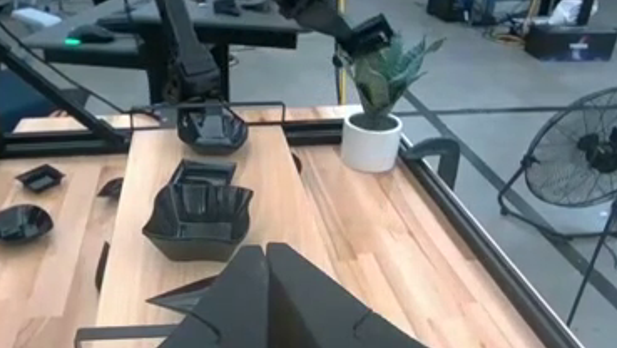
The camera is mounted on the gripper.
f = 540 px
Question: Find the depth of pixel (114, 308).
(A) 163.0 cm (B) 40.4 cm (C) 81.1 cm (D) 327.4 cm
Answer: (B)

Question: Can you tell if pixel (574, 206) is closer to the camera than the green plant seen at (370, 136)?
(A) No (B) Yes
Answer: (A)

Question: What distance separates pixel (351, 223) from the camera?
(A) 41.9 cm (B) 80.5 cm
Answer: (B)

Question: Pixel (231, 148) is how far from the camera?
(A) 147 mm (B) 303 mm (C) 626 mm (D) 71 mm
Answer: (C)

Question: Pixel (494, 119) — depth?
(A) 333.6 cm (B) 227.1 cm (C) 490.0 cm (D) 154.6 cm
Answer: (A)

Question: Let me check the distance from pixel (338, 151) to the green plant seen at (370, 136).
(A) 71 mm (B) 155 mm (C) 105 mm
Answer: (C)

